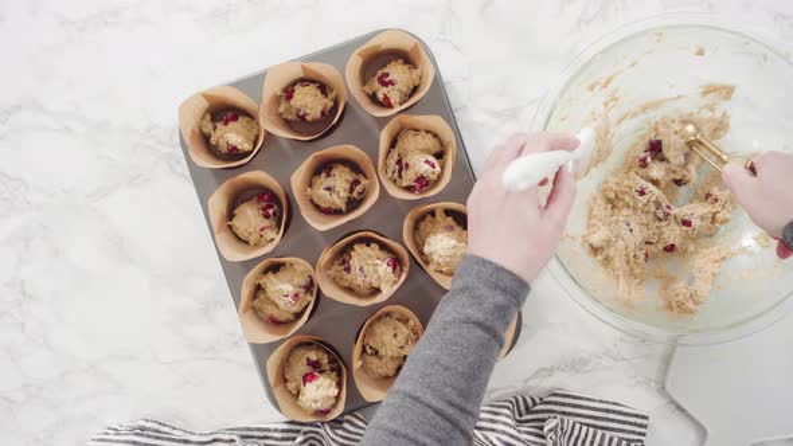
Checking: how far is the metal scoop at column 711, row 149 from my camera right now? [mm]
Roughly 801 mm.
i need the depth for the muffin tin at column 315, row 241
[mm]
Around 835 mm.
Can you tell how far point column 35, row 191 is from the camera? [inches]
Approximately 36.3 in.
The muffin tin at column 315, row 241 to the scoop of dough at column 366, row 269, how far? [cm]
Just about 6.2 cm.
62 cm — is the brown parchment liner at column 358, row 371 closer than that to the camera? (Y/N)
N
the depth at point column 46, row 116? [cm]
I'd estimate 91.7 cm.
